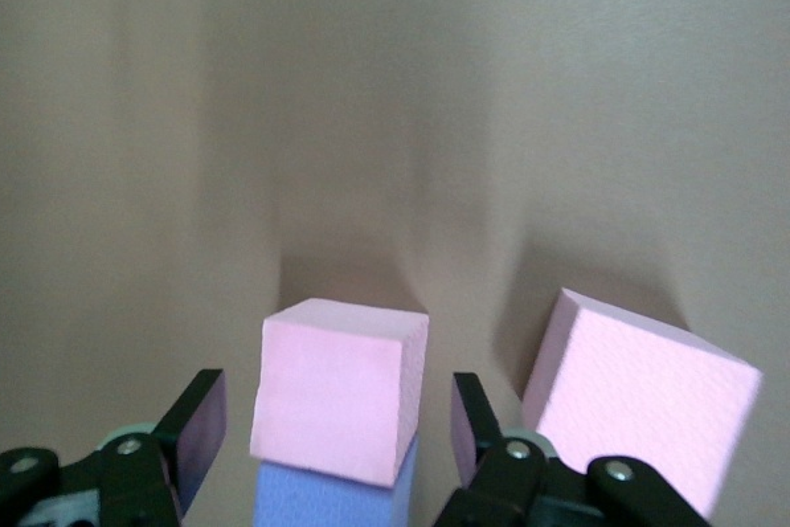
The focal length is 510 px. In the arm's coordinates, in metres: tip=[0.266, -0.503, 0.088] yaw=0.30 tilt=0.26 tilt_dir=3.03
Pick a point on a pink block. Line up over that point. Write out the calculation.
Pink block: pixel (342, 364)
Spot straight below the gripper: (361, 381)
Error right in the image ≈ -0.006 m
Error up in the image ≈ 0.006 m
Image right, in the arm's axes = (cos(yaw), sin(yaw)) = (cos(0.30), sin(0.30)) = (0.955, 0.296)
Image up, in the arm's axes = (-sin(yaw), cos(yaw)) = (-0.296, 0.955)
Move = error right · image right + error up · image up = -0.006 · (0.955, 0.296) + 0.006 · (-0.296, 0.955) = (-0.008, 0.004) m
Goal = tip + move = (0.266, -0.503) + (-0.008, 0.004) = (0.258, -0.499) m
Distance to move = √((-0.008)² + 0.004²) = 0.009 m
Lined up before the move (within 0.02 m)? 0.009 < 0.02, so yes
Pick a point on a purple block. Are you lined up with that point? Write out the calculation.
Purple block: pixel (294, 497)
Spot straight below the gripper: (361, 381)
Error right in the image ≈ -0.027 m
Error up in the image ≈ -0.045 m
Image right, in the arm's axes = (cos(yaw), sin(yaw)) = (cos(0.30), sin(0.30)) = (0.955, 0.296)
Image up, in the arm's axes = (-sin(yaw), cos(yaw)) = (-0.296, 0.955)
Move = error right · image right + error up · image up = -0.027 · (0.955, 0.296) + (-0.045) · (-0.296, 0.955) = (-0.012, -0.051) m
Goal = tip + move = (0.266, -0.503) + (-0.012, -0.051) = (0.254, -0.554) m
Distance to move = √((-0.012)² + (-0.051)²) = 0.052 m
Lined up (within 0.02 m)? 0.052 ≥ 0.02, so no
